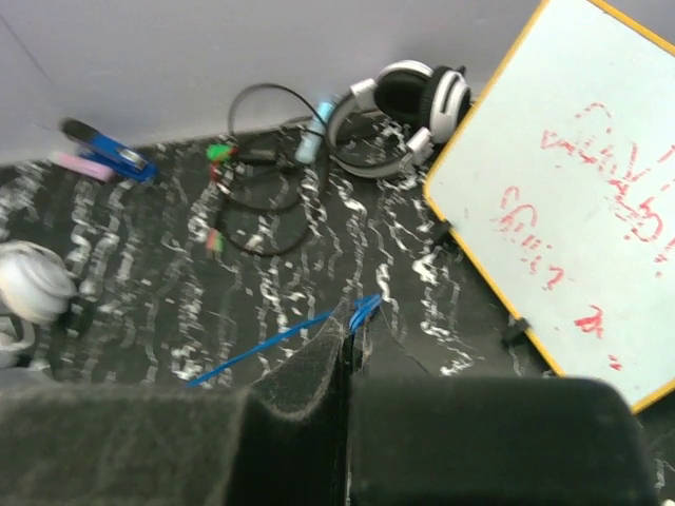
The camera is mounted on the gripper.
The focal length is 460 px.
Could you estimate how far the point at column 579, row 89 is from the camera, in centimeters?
41.9 centimeters
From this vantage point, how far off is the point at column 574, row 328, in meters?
0.427 meters
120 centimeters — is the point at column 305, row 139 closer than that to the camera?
yep
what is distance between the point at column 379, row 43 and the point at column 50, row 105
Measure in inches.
19.8 inches
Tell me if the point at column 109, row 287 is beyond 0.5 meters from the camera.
yep
